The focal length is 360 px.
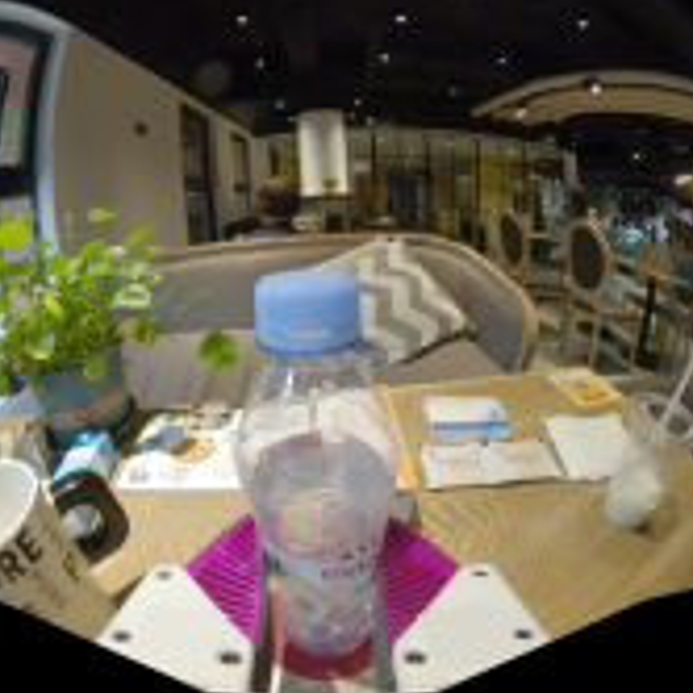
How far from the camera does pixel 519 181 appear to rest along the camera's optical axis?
5.672 m

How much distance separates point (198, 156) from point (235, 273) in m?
3.241

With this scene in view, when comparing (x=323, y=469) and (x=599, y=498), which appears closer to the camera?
(x=323, y=469)

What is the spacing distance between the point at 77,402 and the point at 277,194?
4.564 feet

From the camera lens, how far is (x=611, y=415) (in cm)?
40.1

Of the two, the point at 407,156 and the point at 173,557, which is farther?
the point at 407,156

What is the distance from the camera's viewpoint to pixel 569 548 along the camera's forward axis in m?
0.225

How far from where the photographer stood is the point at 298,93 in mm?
4098

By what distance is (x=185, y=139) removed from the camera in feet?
10.244

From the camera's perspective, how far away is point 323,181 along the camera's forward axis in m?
4.759

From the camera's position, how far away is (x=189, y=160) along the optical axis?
3306mm

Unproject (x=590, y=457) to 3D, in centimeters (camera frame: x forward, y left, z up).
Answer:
(33.0, -28.1, -11.8)

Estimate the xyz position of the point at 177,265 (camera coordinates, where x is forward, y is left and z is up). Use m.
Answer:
(1.283, 0.647, 0.326)

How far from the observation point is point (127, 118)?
1803 millimetres

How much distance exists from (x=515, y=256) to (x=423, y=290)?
72.22 inches

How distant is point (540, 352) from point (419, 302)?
182.0cm

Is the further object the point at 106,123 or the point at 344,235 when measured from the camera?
the point at 106,123

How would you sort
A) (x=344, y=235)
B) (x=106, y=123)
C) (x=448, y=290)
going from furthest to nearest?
(x=106, y=123) > (x=344, y=235) > (x=448, y=290)

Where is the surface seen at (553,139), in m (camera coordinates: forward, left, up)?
(4.870, -3.727, 3.750)

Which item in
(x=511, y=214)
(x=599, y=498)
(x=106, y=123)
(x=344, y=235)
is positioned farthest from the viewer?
(x=511, y=214)

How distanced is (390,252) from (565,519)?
113.0 cm

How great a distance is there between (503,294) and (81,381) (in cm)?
108.4

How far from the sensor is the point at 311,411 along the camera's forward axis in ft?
0.308
